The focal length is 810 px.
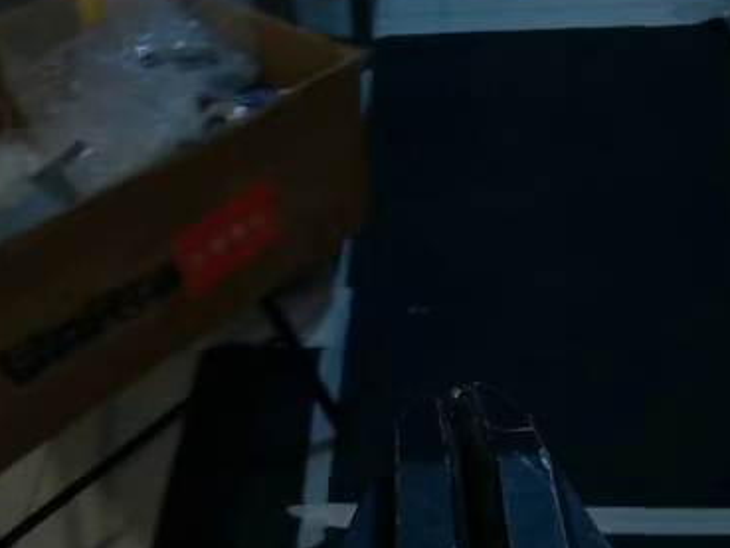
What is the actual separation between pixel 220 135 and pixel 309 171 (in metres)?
0.105

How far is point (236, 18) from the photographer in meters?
0.735

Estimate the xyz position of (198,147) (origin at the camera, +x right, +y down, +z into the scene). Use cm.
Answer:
(-11.5, -8.8, 57.5)

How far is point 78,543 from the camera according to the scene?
3.187 ft

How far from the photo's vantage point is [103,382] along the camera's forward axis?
0.618 metres

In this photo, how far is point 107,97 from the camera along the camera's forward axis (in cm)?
66.0

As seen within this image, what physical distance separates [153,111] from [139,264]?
0.439ft

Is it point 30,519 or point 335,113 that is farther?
point 30,519

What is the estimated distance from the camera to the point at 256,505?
0.986m

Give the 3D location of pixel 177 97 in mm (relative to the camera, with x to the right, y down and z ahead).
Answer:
(-147, -138, 654)

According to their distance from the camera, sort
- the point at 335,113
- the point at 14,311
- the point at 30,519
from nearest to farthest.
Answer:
the point at 14,311 < the point at 335,113 < the point at 30,519

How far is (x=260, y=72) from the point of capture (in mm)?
738

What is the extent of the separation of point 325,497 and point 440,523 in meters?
0.946

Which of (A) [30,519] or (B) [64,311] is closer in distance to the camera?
(B) [64,311]

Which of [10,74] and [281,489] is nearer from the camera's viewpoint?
[10,74]

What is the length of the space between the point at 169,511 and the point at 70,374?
0.459 meters

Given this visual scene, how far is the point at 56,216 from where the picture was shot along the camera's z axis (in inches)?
20.53

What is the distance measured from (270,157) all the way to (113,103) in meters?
0.136

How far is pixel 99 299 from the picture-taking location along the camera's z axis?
57.5cm

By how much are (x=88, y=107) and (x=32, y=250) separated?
7.10 inches

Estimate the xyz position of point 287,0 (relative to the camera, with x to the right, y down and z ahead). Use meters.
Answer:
(-0.087, -0.310, 0.944)

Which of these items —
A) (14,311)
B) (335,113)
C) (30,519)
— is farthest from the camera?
(30,519)

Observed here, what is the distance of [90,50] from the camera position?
2.280ft
